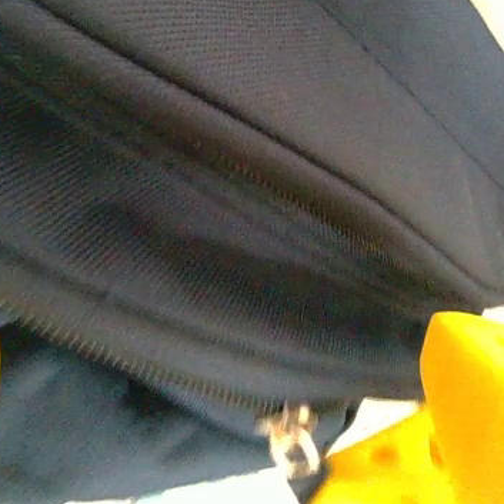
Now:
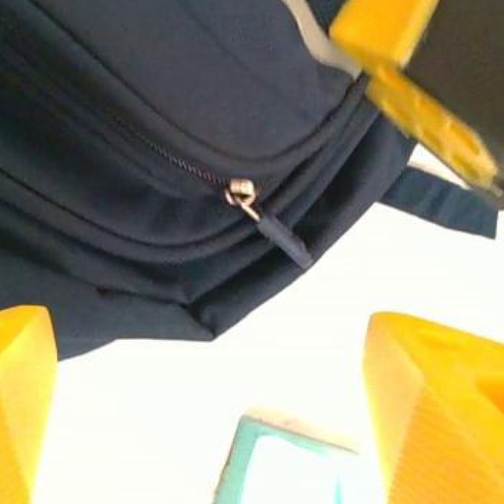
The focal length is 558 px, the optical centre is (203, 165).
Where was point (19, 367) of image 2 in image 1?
on the gripper
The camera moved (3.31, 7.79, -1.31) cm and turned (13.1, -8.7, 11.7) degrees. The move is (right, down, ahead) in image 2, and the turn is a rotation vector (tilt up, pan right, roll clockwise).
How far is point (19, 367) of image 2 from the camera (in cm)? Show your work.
Same point in image 1: it moves with the camera, so can't triangulate
Depth by eye ≈ 8.0 cm
